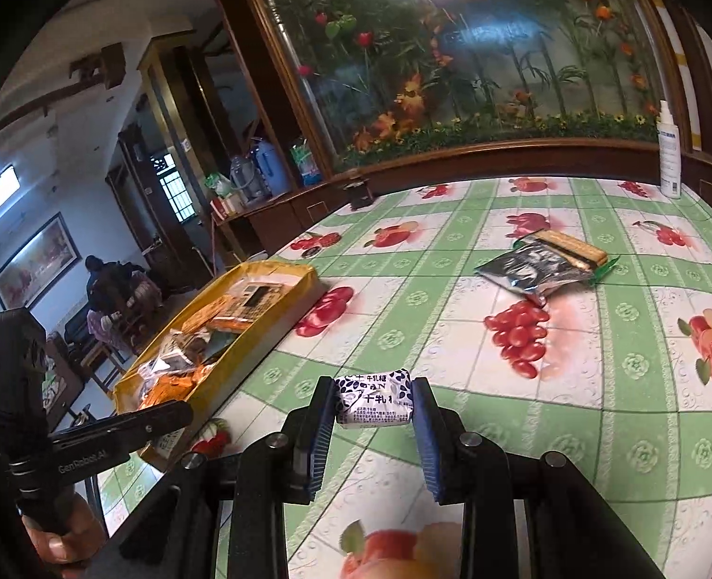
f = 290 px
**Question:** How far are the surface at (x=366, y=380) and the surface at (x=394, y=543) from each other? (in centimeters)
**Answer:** approximately 9.4 cm

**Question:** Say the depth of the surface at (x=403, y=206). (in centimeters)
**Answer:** approximately 55.2 cm

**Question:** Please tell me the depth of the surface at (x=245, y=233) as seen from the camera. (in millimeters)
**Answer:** approximately 2114 mm

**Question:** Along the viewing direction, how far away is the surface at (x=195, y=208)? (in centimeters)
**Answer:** approximately 217.0 cm

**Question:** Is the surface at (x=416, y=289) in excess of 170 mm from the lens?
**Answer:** yes

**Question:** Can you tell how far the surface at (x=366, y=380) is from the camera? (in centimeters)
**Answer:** approximately 11.4 cm

